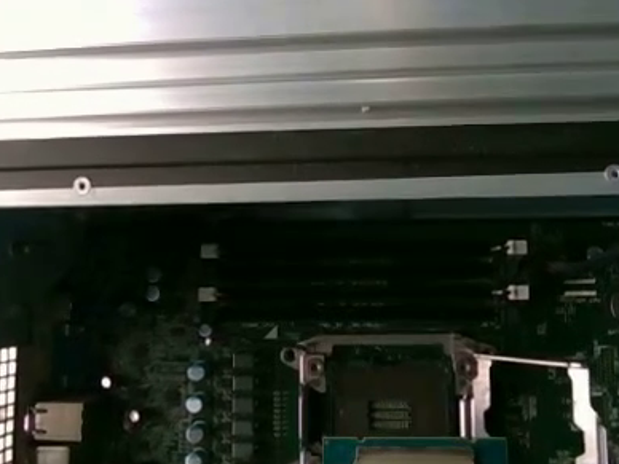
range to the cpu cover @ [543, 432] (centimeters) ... 29.0
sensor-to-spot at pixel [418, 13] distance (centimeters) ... 33.8
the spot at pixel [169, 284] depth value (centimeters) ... 31.7
